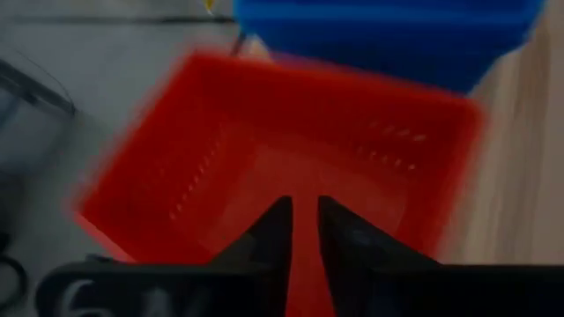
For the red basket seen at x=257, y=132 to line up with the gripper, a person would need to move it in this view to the right.
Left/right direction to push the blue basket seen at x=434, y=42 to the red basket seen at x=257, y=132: left.
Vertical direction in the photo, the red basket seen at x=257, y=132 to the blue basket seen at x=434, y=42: up.
